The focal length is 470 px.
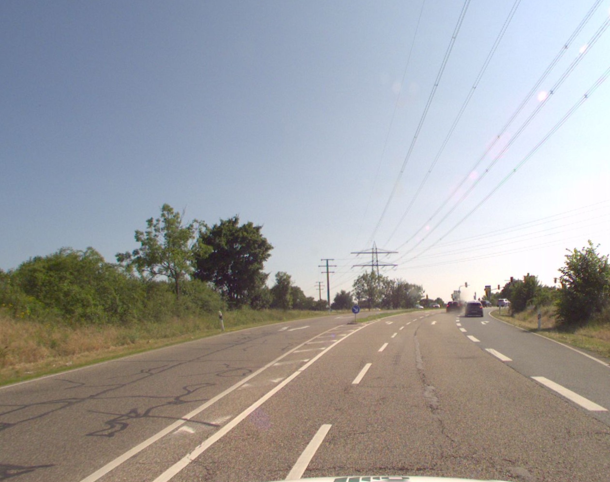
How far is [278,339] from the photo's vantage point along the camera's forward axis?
19.9 m

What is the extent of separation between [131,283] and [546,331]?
846 inches

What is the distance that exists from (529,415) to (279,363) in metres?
7.35

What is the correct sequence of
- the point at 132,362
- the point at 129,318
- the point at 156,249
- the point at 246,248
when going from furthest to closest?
the point at 246,248 → the point at 156,249 → the point at 129,318 → the point at 132,362

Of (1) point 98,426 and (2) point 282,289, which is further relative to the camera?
(2) point 282,289

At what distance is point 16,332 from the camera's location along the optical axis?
15.6 metres

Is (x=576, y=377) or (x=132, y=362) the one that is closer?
(x=576, y=377)

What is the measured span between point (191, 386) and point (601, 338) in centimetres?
1717

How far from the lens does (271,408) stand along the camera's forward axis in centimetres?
667

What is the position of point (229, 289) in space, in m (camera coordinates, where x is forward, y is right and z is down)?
(41.71, -6.38, 4.27)

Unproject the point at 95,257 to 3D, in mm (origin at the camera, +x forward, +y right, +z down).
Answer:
(22990, -9436, 881)

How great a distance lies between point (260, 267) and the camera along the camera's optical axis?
4032 centimetres

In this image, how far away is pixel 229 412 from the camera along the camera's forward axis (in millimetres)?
6539

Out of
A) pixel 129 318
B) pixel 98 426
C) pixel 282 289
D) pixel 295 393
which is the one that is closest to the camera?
pixel 98 426

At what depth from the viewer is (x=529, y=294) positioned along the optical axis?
153 feet

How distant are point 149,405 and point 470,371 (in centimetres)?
640

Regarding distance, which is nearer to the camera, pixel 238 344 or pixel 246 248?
pixel 238 344

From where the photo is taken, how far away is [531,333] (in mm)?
20369

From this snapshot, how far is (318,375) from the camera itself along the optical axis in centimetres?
967

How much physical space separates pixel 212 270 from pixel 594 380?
122 ft

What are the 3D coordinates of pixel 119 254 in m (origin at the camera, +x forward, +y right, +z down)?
(28.24, -10.26, 0.90)

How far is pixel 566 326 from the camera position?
76.7 ft

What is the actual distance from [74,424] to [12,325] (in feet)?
37.4
